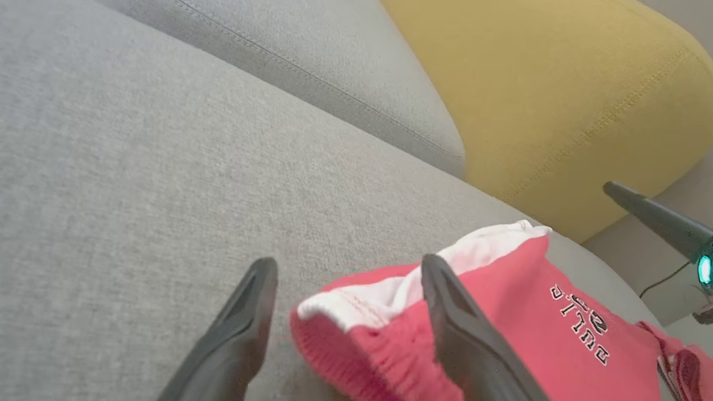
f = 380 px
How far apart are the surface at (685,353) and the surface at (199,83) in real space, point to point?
Around 48.2 cm.
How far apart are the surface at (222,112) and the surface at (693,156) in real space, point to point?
Around 78.7 cm.
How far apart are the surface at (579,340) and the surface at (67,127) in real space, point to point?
Around 29.2 cm.
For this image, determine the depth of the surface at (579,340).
Close to 23.1 cm.
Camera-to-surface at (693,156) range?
About 64.9 cm from the camera.
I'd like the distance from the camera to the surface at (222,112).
Estimated at 21.5 cm.
